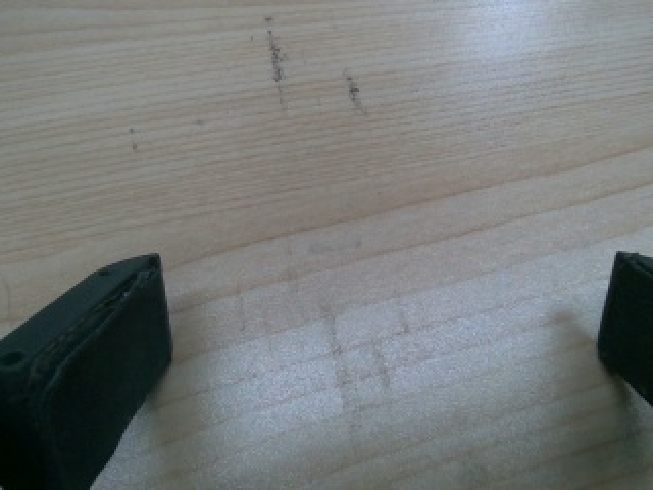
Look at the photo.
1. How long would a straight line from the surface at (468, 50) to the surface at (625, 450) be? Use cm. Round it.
~12 cm.
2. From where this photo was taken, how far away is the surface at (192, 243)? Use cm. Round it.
~12 cm.
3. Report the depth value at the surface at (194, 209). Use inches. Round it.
~5 in.
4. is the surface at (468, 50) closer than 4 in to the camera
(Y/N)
N.
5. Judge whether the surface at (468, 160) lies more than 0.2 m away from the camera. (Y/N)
N.
